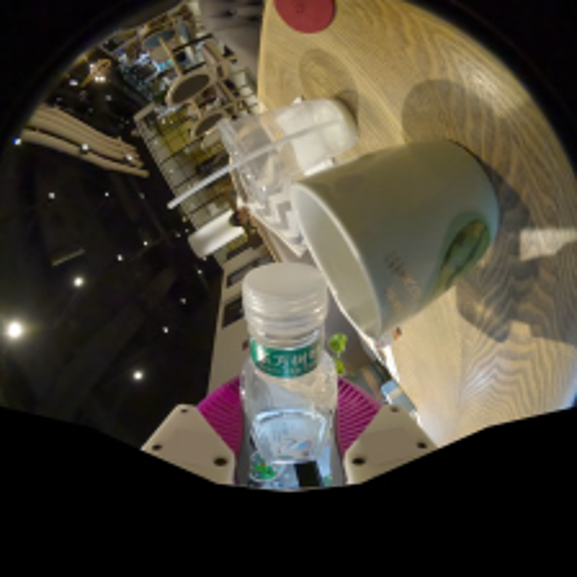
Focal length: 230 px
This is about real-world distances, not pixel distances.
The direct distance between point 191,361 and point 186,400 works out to 2.6 feet.
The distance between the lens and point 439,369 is 0.8 feet.
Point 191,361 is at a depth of 10.7 feet.
